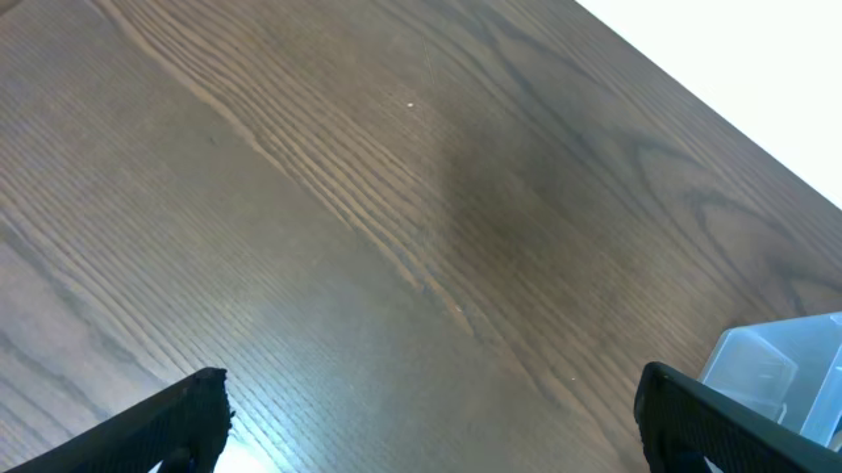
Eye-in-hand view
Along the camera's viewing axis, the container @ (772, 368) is 0.392 m out.
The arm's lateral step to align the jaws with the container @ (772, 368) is 0.324 m right.
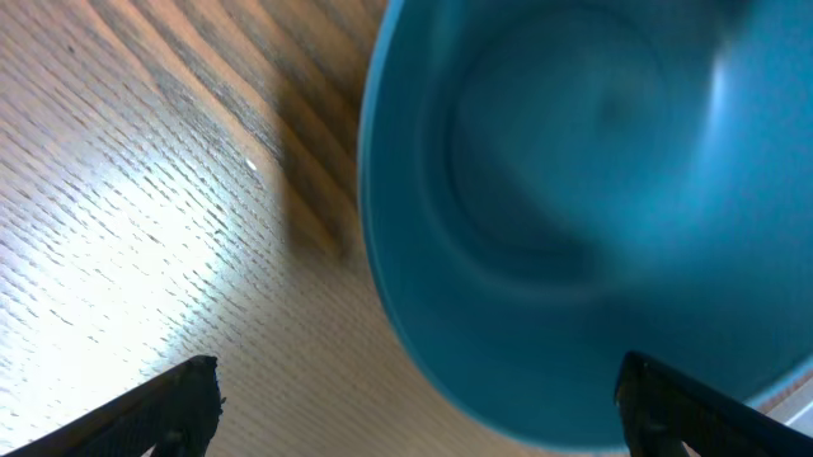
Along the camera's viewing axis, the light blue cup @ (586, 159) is 0.163 m out.
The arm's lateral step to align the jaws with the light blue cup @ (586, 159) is 0.071 m right.
